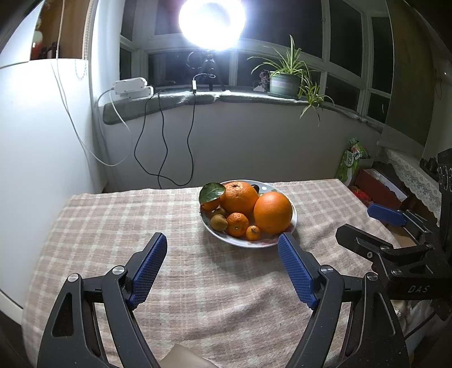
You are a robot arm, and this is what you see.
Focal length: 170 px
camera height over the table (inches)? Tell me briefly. The camera is at 9.4 in.
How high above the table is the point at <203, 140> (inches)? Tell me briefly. Its height is 0.8 in.
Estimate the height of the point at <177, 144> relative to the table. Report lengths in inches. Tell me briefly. It's 0.7 in up.
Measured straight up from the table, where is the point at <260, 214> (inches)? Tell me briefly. It's 2.2 in up.
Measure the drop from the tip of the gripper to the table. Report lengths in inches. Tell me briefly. The drop is 5.3 in.
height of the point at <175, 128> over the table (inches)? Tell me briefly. It's 3.1 in up.
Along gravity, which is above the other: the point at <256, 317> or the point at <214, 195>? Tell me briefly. The point at <214, 195> is higher.
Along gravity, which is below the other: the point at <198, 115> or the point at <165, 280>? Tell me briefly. It's the point at <165, 280>.
